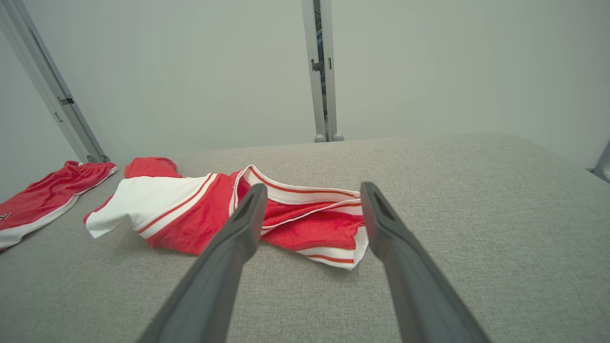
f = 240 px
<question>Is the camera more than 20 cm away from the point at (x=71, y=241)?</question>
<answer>yes</answer>
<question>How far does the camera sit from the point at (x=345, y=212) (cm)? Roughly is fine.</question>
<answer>Its depth is about 26 cm.</answer>
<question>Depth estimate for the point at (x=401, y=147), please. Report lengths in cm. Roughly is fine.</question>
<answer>The depth is 45 cm.</answer>
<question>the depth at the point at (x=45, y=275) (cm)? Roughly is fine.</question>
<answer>About 28 cm from the camera.</answer>
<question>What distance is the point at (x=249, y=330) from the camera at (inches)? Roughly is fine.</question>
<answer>That's 8 in.</answer>
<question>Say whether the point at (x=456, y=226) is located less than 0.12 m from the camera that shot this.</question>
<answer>no</answer>
